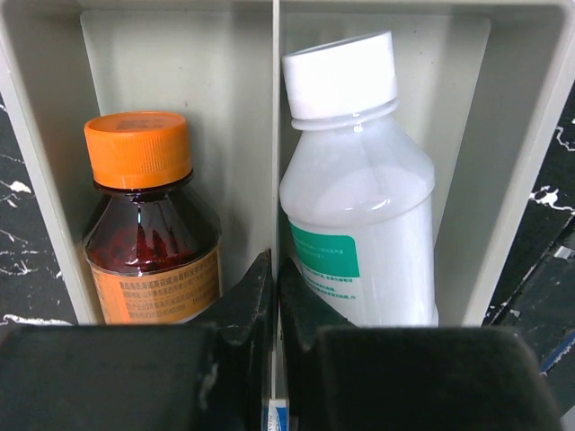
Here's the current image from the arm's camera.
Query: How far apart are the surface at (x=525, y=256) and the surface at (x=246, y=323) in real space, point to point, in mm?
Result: About 219 mm.
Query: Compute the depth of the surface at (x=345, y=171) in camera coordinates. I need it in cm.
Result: About 11.1 cm.
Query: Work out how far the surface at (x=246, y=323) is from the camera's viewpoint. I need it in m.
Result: About 0.077 m.
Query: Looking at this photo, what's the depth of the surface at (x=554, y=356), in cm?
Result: About 27.6 cm.
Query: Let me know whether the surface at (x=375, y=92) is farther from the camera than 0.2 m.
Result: No.
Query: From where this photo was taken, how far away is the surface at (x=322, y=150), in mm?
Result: About 113 mm.
